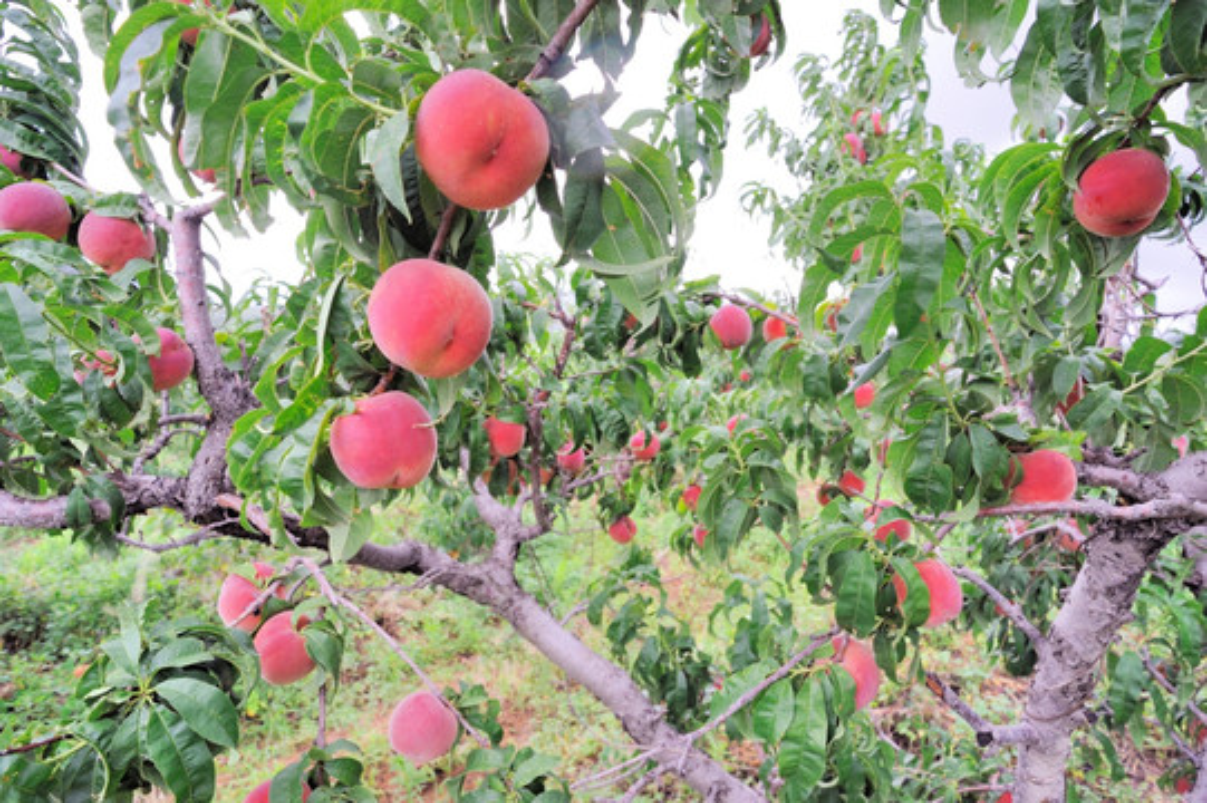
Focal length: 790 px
[request] Could you tell me whether the peach at <480, 139> would fit into a gap 0.037m wide? Reply YES or NO.
[reply] NO.
[request] What's the grasp width for the green leaf at <201, 710> (m)?
[reply] 0.037m.
[request] distance from camera to the green leaf at <201, 710> (m)?
[reply] 0.629m.
[request] What's the distance from my viewpoint to the peach at <480, 139> (m)?
[reply] 0.431m.
[request] What's the 3D distance the peach at <480, 139> to the green leaf at <201, 710> (m)?
[reply] 0.506m.
